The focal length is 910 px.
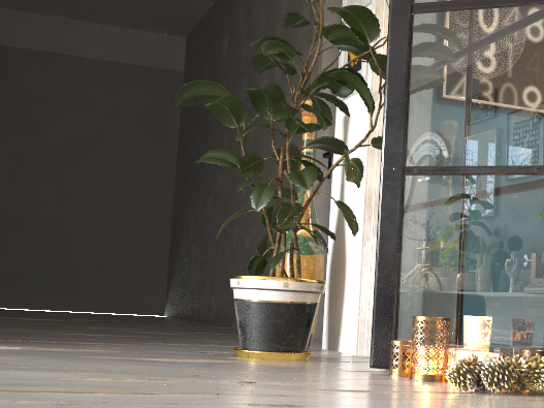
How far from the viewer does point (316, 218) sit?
13.4ft

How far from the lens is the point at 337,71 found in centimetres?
335

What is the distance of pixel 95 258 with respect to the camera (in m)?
9.59

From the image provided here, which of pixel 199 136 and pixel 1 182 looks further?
pixel 1 182

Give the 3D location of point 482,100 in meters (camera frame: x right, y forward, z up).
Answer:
(0.68, 2.89, 0.33)

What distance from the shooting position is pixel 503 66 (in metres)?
2.87

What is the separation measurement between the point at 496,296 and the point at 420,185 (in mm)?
440

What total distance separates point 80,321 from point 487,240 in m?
4.15

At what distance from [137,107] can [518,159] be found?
741 centimetres

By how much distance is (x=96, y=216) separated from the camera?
31.6 ft

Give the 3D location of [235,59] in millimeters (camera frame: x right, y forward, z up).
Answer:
(-295, 7686, 1205)

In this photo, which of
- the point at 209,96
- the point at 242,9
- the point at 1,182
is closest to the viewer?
the point at 209,96

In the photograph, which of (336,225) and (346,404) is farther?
(336,225)

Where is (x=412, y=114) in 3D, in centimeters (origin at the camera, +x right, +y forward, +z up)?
(47, 300, 30)

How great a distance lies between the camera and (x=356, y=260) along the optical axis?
13.1 feet

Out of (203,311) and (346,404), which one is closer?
(346,404)

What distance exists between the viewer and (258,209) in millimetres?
3299

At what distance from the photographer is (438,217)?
9.56ft

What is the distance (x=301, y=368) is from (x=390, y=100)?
927 millimetres

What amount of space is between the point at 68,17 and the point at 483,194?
298 inches

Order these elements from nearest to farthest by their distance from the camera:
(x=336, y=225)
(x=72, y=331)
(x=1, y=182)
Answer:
(x=336, y=225)
(x=72, y=331)
(x=1, y=182)

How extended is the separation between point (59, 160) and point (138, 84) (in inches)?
45.5

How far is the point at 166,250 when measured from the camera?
9.80 metres
